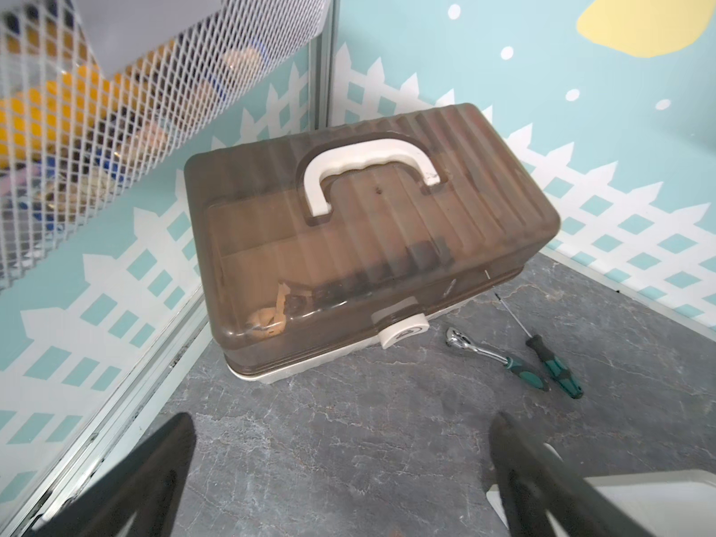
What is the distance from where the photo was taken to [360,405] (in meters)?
0.39

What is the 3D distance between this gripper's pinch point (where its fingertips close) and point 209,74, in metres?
0.15

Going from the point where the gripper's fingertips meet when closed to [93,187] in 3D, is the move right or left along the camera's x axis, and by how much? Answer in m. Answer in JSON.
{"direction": "left", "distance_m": 0.096}

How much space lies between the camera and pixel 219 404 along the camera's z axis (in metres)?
0.36

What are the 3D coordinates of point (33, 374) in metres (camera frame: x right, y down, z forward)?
(-0.305, 0.093, 0.264)

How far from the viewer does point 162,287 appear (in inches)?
14.95

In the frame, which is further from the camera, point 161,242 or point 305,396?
point 305,396

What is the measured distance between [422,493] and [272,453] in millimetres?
181

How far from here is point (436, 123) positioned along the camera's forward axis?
12.18 inches

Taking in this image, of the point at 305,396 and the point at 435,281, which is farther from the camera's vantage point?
the point at 305,396

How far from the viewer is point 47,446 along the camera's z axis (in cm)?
31.9

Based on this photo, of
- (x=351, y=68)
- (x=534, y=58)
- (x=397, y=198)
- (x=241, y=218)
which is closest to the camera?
(x=241, y=218)

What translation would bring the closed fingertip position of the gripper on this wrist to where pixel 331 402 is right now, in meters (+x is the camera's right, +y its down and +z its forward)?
(-0.029, 0.112, 0.291)

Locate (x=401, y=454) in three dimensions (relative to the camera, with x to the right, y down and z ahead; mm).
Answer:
(52, 212, 376)

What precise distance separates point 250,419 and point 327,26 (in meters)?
0.51

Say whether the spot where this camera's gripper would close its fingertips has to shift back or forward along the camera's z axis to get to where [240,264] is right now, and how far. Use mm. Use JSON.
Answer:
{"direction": "forward", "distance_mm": 118}

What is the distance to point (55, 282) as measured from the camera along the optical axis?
245 millimetres

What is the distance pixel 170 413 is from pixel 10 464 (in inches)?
5.61

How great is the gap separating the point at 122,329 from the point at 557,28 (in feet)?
1.99

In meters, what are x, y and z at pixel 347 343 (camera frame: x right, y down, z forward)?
(-0.010, 0.066, 0.285)

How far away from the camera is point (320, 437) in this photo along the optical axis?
36.9 centimetres

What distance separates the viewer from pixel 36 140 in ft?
0.26

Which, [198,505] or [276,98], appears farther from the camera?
[276,98]

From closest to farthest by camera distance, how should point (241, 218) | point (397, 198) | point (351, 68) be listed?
point (241, 218) < point (397, 198) < point (351, 68)

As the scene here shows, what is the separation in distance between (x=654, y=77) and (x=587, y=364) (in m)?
0.35

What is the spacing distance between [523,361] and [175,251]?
49.8 cm

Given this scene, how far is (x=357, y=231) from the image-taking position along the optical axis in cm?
24.3
